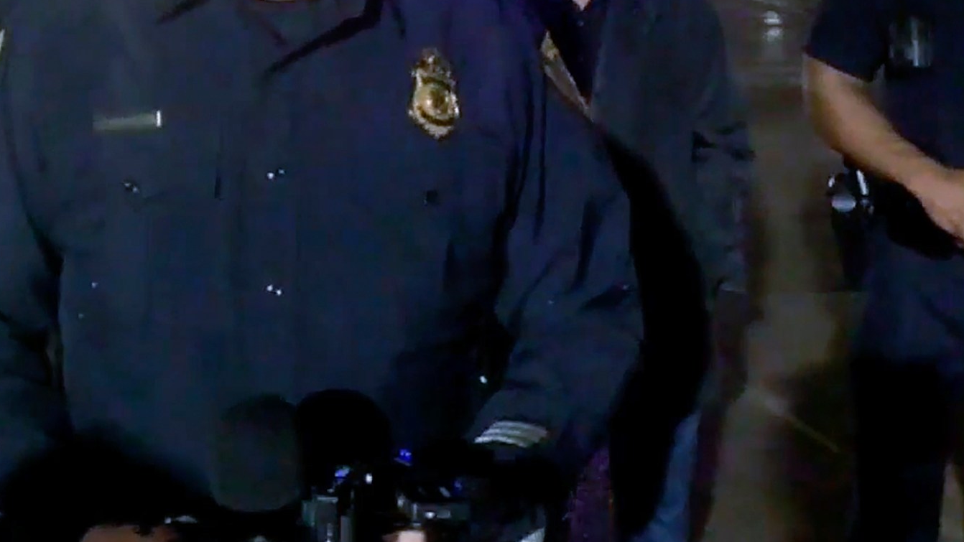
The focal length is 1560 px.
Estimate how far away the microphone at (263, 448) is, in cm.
147.5
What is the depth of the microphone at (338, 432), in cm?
170.7
